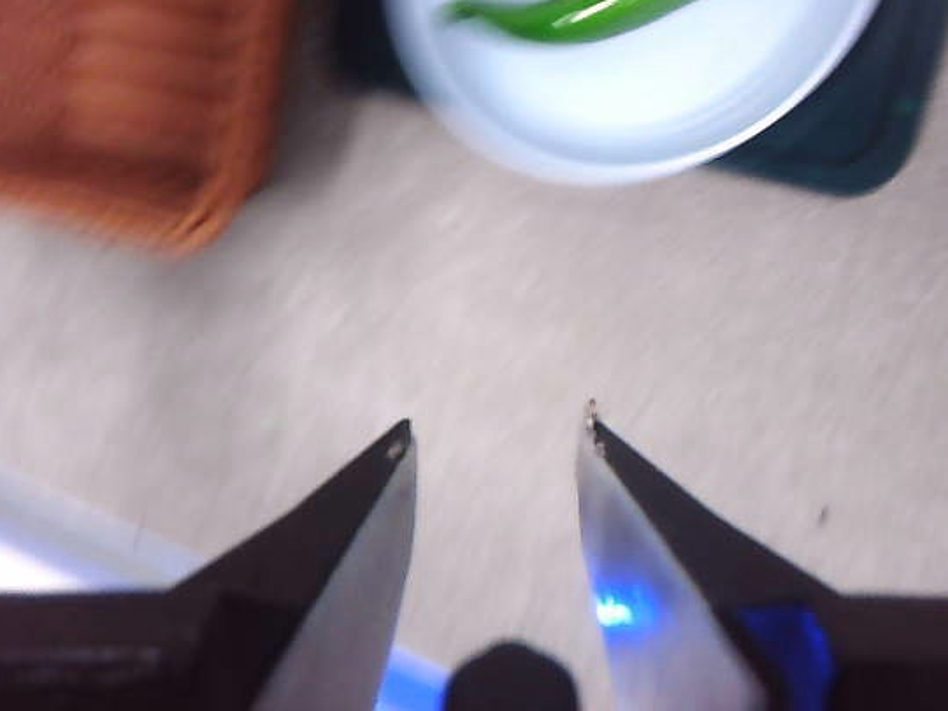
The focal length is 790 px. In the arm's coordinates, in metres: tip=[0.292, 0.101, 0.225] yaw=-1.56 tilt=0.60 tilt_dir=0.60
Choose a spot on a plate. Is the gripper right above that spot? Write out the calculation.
Plate: pixel (643, 104)
Spot straight below the gripper: (673, 406)
Error right in the image ~ -0.010 m
Error up in the image ~ 0.127 m
Image right, in the arm's axes = (cos(yaw), sin(yaw)) = (cos(-1.56), sin(-1.56)) = (0.011, -1.000)
Image up, in the arm's axes = (-sin(yaw), cos(yaw)) = (1.000, 0.011)
Move = error right * image right + error up * image up = -0.010 * (0.011, -1.000) + 0.127 * (1.000, 0.011) = (0.127, 0.011) m
Target = tip + move = (0.292, 0.101) + (0.127, 0.011) = (0.419, 0.112) m
Length of the move = sqrt(0.127**2 + 0.011**2) = 0.127 m
Lined up (within 0.02 m)? 0.127 >= 0.02, so no
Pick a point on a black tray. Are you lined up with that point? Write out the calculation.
Black tray: pixel (845, 141)
Spot straight below the gripper: (673, 406)
Error right in the image ~ 0.068 m
Error up in the image ~ 0.105 m
Image right, in the arm's axes = (cos(yaw), sin(yaw)) = (cos(-1.56), sin(-1.56)) = (0.011, -1.000)
Image up, in the arm's axes = (-sin(yaw), cos(yaw)) = (1.000, 0.011)
Move = error right * image right + error up * image up = 0.068 * (0.011, -1.000) + 0.105 * (1.000, 0.011) = (0.106, -0.067) m
Target = tip + move = (0.292, 0.101) + (0.106, -0.067) = (0.398, 0.034) m
Length of the move = sqrt(0.106**2 + (-0.067)**2) = 0.125 m
Lined up (within 0.02 m)? 0.125 >= 0.02, so no
